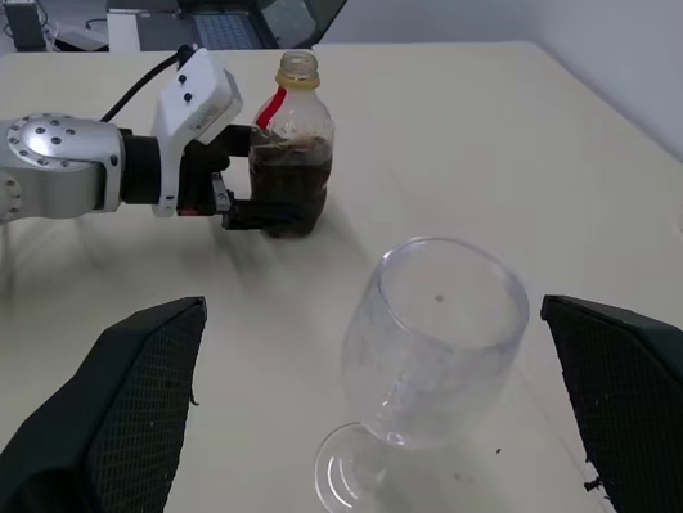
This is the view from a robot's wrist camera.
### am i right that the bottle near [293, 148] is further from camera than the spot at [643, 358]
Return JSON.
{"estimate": true}

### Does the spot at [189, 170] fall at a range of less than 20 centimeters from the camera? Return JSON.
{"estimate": false}

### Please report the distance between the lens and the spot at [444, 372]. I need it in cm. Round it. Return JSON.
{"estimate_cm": 18}

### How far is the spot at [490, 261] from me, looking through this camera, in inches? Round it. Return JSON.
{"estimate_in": 8}

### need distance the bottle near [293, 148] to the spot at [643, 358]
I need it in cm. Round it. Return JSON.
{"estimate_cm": 32}

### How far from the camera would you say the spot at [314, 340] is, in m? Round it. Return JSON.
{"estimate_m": 0.37}

